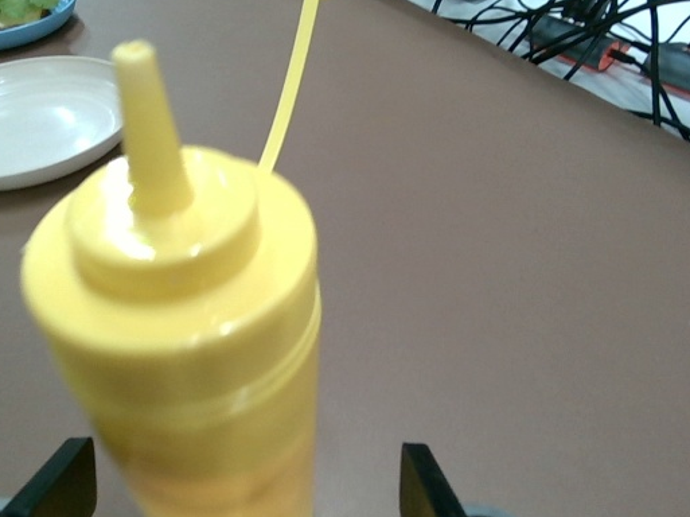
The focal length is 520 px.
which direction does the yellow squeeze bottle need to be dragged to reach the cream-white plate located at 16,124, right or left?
left

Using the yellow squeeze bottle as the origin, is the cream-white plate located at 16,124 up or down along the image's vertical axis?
up

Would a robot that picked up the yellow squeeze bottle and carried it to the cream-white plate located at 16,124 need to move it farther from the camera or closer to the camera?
farther

